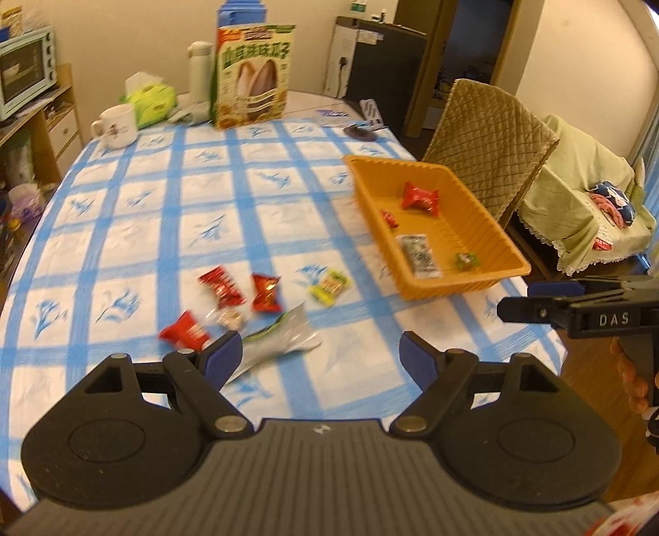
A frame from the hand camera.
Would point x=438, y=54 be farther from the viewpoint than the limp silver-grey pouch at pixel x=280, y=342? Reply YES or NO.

YES

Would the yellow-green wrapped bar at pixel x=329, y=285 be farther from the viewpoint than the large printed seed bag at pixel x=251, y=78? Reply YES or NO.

NO

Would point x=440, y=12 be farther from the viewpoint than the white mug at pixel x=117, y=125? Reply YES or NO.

YES

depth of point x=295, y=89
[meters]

1.274 meters

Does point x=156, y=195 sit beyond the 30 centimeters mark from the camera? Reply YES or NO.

YES

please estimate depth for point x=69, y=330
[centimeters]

26.1 centimeters

